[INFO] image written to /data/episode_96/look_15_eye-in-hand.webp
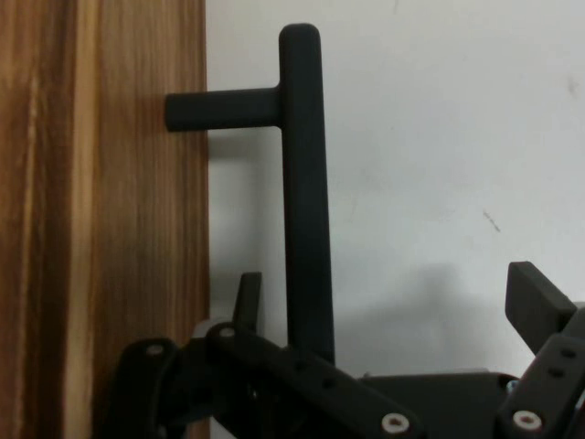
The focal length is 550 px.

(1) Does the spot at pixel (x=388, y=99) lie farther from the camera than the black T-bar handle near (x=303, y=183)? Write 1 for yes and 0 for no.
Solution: 1
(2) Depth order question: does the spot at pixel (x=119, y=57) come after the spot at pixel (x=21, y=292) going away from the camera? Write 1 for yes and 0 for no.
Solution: 1
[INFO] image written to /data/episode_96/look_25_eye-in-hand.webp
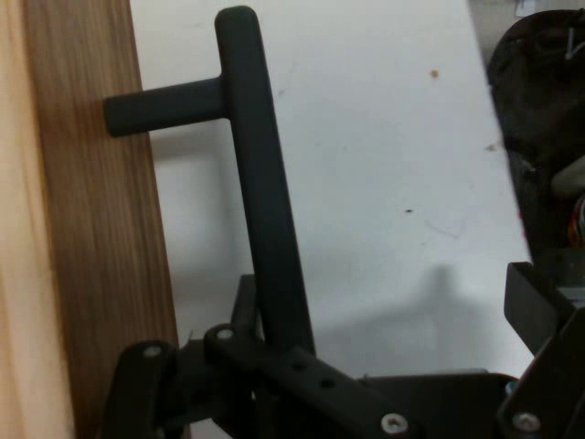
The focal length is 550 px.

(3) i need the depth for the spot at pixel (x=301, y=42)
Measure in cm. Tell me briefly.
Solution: Estimated at 25.2 cm.
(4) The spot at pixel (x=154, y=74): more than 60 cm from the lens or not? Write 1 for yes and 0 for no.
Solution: 0
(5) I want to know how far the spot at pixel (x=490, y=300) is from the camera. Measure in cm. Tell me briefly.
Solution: I'd estimate 23.3 cm.
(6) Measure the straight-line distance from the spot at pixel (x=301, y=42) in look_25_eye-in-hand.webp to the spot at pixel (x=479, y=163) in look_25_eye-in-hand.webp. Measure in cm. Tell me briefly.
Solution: approx 9.6 cm
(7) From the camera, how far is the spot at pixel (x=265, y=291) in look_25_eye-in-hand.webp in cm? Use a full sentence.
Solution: The camera is 15.8 cm from the spot at pixel (x=265, y=291) in look_25_eye-in-hand.webp.
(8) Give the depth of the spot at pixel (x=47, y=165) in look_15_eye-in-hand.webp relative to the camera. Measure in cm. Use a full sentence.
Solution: The camera is 12.8 cm from the spot at pixel (x=47, y=165) in look_15_eye-in-hand.webp.
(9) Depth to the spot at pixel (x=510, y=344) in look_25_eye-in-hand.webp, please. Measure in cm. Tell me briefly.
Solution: About 23.1 cm.
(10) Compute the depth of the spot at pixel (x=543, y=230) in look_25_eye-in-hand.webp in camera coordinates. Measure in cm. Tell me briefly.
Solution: Approximately 61.1 cm.
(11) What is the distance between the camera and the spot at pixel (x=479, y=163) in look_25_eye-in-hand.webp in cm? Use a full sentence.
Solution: The spot at pixel (x=479, y=163) in look_25_eye-in-hand.webp sits about 23.8 cm away.
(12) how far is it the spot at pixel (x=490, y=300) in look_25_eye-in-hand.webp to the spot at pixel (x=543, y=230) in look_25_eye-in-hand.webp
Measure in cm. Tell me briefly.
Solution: About 42.4 cm, straight-line.
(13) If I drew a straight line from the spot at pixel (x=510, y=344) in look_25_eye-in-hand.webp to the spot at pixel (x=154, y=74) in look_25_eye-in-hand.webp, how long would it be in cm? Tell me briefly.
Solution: roughly 19.6 cm
